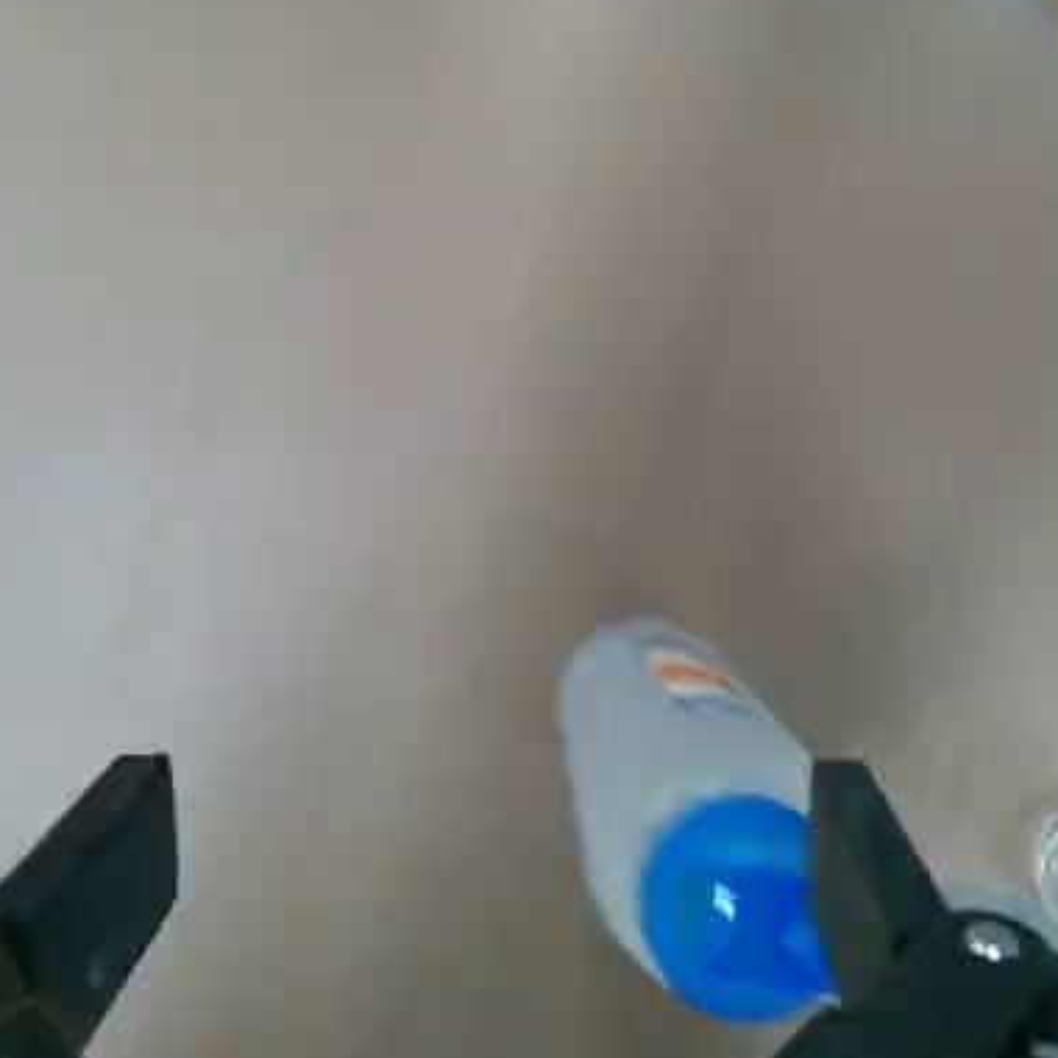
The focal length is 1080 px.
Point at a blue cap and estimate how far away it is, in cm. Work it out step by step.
Pixel: (733, 939)
Edge pixels: (712, 801), (748, 1021)
Apparent size = √((748 − 712)² + (1021 − 801)²) = 223 px
Real size ≈ 6.6 cm
Depth = focal length × real size ÷ apparent size = 1080 × 6.6 ÷ 223 = 32.0 cm
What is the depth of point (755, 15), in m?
0.557
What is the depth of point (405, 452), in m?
0.549
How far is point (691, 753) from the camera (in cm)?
36.2
